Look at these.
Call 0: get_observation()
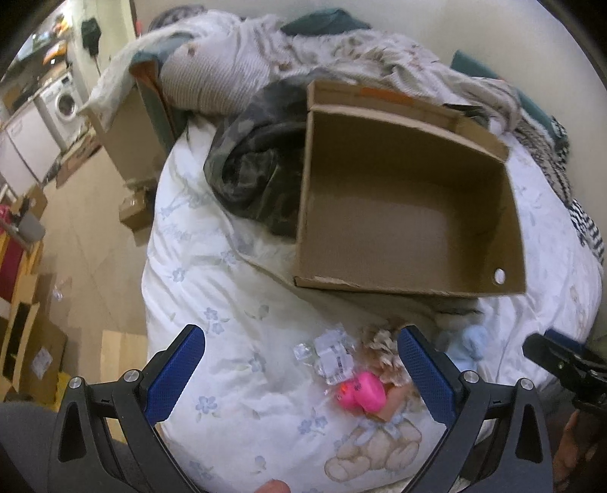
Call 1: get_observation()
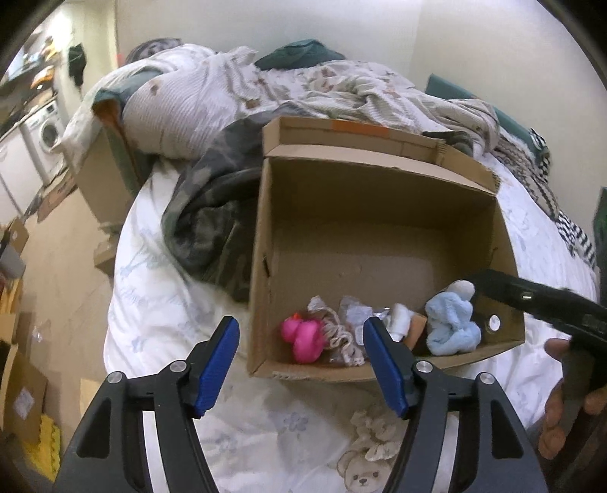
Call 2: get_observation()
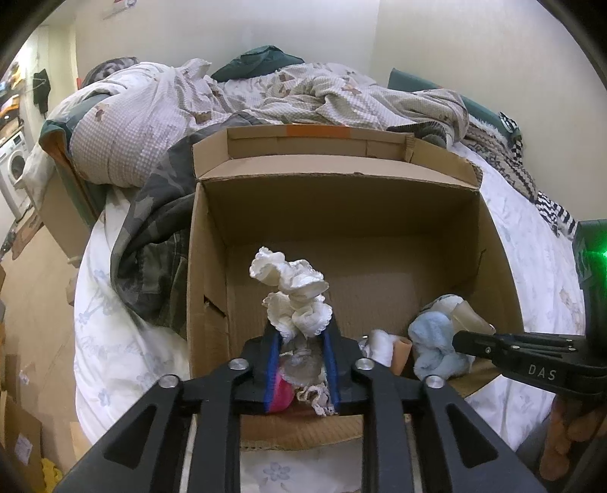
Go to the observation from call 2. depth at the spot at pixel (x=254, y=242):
259 mm
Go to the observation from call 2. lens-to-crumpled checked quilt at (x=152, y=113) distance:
315 mm
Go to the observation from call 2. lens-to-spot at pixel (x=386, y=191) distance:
199 mm
